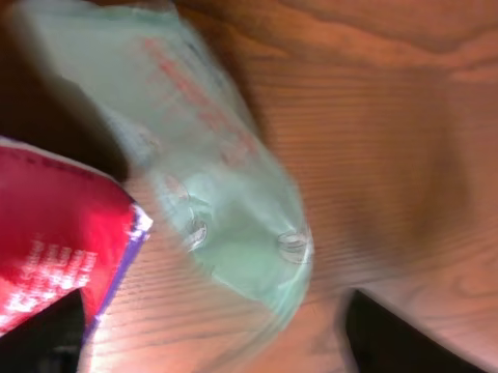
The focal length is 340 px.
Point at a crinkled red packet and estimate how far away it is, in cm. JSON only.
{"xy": [15, 228], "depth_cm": 9.6}
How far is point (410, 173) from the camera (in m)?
0.251
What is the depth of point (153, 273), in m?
0.186
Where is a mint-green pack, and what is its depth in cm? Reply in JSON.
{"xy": [125, 51], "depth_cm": 14.3}
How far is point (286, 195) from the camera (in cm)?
20.6
